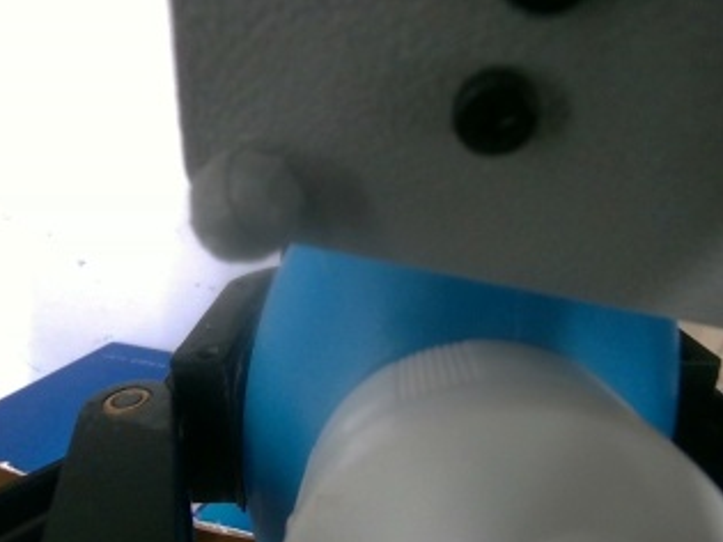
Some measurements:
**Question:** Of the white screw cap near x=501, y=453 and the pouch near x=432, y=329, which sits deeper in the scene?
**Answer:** The pouch

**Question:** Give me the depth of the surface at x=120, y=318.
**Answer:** About 0.364 m

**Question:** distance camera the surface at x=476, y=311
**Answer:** About 0.073 m

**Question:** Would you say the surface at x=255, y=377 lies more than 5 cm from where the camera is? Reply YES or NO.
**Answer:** YES

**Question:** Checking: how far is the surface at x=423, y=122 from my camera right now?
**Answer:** About 0.045 m

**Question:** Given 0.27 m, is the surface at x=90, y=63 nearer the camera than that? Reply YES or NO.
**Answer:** NO

